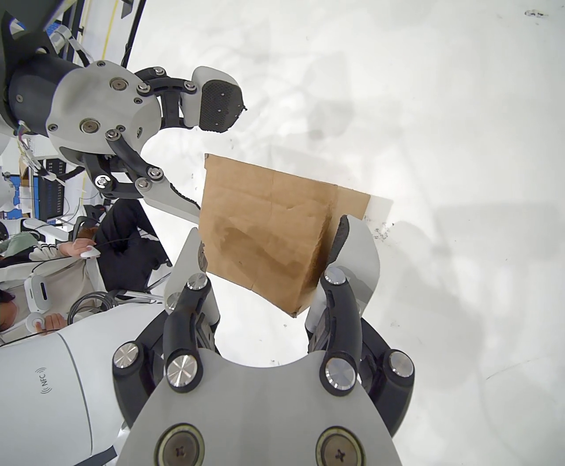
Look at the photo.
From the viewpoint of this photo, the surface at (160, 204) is 14.5 cm away.
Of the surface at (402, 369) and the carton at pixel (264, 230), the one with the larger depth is the carton at pixel (264, 230).
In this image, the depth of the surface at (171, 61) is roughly 33.2 cm.
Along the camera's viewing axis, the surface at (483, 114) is 12.1 cm out.
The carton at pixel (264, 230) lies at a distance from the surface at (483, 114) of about 15.7 cm.
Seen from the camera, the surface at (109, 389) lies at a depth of 29.8 cm.
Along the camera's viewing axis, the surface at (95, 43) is 223.3 cm out.
